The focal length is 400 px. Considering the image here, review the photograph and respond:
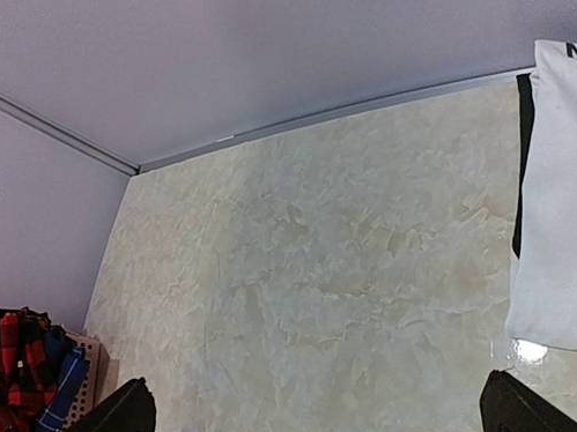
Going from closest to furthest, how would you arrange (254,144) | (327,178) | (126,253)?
(327,178) < (254,144) < (126,253)

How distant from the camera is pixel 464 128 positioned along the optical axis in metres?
0.30

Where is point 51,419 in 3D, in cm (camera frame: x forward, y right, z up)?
(48.0, -36.9, -31.5)

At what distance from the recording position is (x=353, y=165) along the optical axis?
0.38 m

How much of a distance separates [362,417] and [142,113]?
54.5cm

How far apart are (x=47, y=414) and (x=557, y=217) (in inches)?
26.52

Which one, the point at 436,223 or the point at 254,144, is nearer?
the point at 436,223

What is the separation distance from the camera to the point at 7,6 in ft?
1.24

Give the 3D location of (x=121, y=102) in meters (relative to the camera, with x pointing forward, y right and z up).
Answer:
(0.579, -0.270, 0.180)

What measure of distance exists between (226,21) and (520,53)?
0.901 ft

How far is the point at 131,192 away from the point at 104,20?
1.646ft

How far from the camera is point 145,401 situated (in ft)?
0.30

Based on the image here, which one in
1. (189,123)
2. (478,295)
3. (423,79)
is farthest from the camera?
(189,123)

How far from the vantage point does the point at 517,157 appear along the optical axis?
0.26 metres

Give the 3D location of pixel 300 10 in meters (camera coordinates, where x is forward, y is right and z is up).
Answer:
(0.313, 0.008, 0.179)

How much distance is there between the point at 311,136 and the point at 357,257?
0.17m

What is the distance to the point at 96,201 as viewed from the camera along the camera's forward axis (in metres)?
0.86

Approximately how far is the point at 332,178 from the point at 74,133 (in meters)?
0.66

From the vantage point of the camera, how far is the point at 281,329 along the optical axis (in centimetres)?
36.7

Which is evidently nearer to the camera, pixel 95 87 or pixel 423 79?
pixel 423 79

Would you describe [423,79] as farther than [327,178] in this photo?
No

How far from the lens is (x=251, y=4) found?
1.048ft

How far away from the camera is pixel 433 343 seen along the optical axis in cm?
25.8
